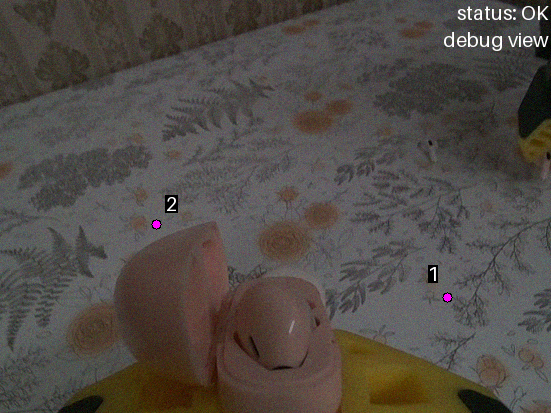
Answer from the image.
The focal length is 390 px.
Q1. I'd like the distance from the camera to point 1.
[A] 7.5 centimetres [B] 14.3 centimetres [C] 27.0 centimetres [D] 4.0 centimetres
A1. C

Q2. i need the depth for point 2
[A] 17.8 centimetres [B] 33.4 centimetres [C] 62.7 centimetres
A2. B

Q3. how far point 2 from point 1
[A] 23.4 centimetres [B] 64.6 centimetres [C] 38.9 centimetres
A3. A

